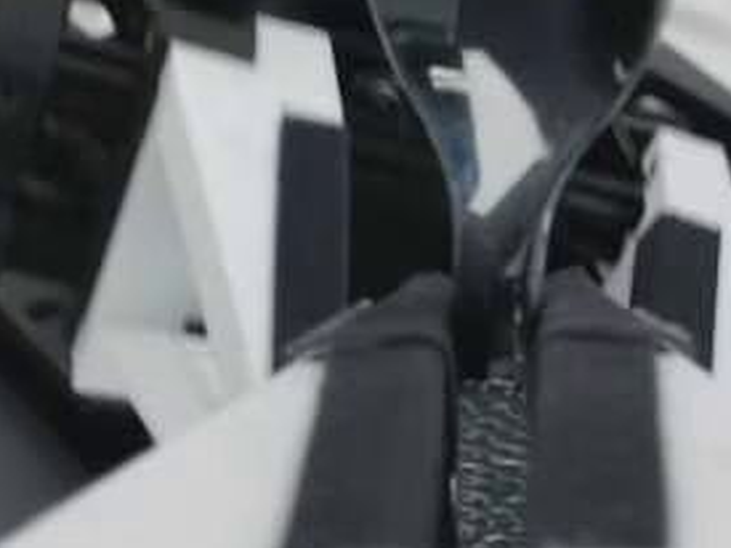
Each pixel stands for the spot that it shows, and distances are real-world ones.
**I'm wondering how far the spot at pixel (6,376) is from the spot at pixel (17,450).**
Approximately 1.2 in.

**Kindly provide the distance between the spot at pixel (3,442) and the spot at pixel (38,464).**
Approximately 0.5 in.

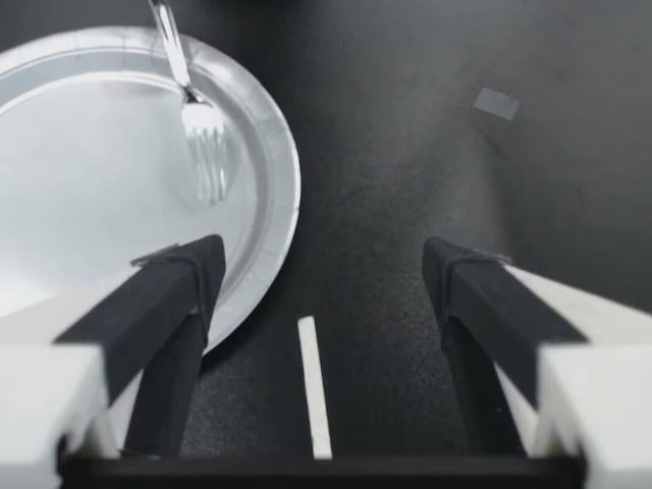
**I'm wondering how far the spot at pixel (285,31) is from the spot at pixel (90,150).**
Approximately 6.4 in.

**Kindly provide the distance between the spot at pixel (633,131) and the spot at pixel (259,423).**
Approximately 12.2 in.

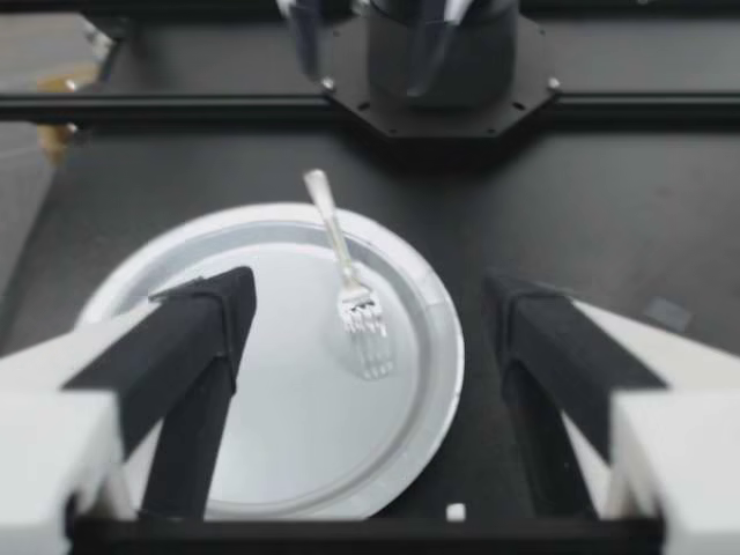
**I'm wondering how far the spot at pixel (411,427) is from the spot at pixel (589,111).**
Approximately 12.8 in.

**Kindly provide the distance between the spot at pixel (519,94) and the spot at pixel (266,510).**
Approximately 14.8 in.

